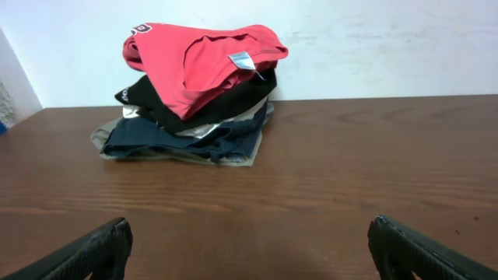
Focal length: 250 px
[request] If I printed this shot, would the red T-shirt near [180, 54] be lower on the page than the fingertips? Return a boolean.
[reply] false
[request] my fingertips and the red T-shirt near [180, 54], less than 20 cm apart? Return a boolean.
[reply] false
